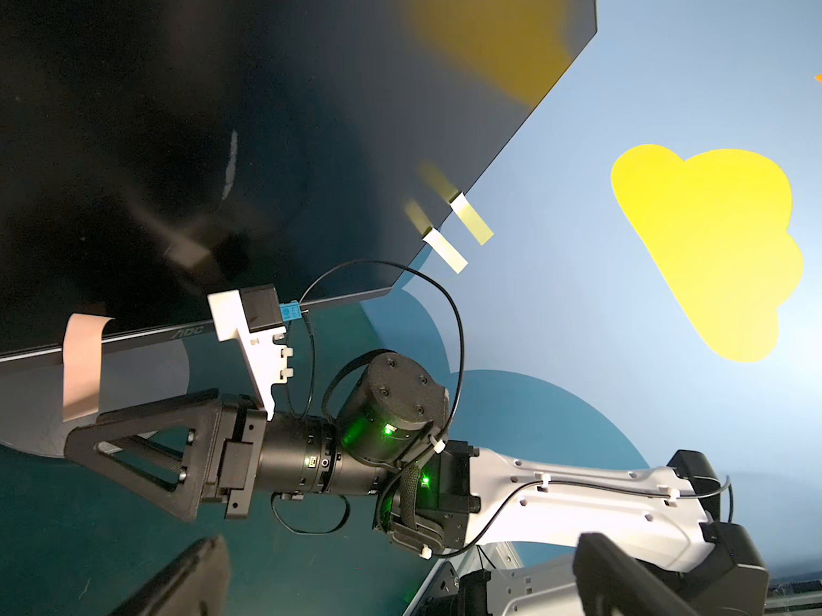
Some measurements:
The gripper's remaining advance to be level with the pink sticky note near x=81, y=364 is 120 millimeters.
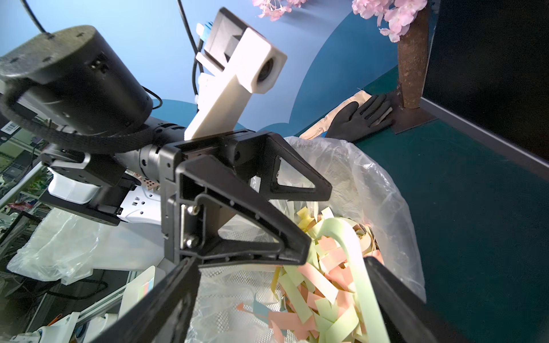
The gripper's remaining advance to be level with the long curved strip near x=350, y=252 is 7 millimeters.
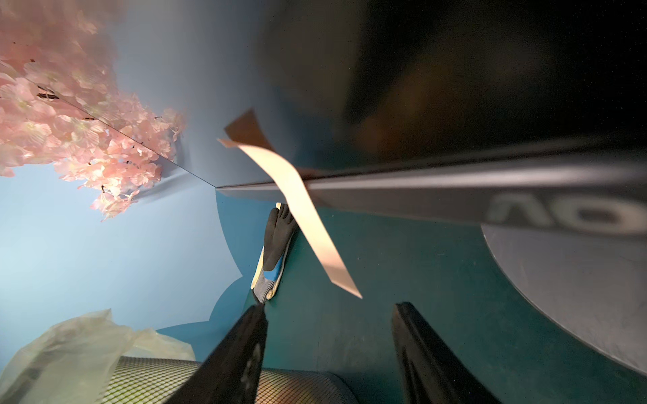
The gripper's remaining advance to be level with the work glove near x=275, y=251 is 337 millimeters.
